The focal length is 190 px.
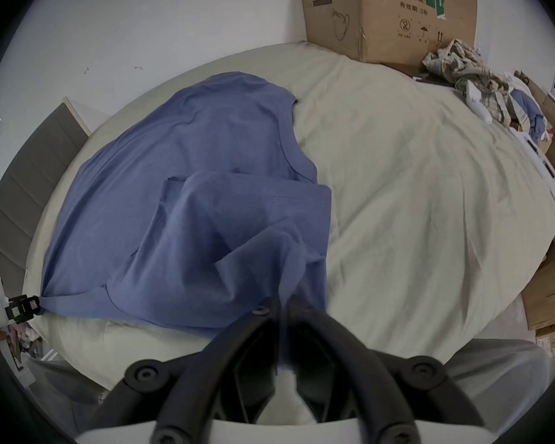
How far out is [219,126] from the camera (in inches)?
9.74

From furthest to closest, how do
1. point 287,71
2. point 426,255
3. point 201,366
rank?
point 287,71 → point 426,255 → point 201,366

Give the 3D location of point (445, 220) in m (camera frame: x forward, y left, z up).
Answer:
(0.129, -0.156, 0.000)

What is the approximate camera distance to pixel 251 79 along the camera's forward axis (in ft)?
0.993

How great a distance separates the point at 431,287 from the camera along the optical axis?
0.107 m

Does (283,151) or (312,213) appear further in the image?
(283,151)

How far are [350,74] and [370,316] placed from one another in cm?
44.2

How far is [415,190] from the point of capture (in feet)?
0.492

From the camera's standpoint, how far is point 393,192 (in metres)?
0.153

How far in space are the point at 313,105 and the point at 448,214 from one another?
0.232 m

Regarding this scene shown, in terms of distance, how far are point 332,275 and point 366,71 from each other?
46.8 cm

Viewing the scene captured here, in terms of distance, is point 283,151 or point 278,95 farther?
point 278,95

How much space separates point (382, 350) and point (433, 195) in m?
0.149

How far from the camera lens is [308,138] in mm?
207

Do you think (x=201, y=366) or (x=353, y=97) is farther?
(x=353, y=97)

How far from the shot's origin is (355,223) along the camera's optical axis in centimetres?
14.6

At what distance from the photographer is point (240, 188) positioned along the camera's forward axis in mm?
142

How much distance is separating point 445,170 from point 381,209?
113 millimetres

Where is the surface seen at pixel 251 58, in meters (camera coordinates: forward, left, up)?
(0.531, 0.107, 0.619)

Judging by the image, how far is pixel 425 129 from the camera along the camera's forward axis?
0.191m

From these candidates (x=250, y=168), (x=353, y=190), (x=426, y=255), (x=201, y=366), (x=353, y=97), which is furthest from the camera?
(x=353, y=97)

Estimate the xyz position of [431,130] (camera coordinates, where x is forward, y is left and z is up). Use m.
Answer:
(0.188, -0.221, 0.130)

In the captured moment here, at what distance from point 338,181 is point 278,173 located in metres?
0.060
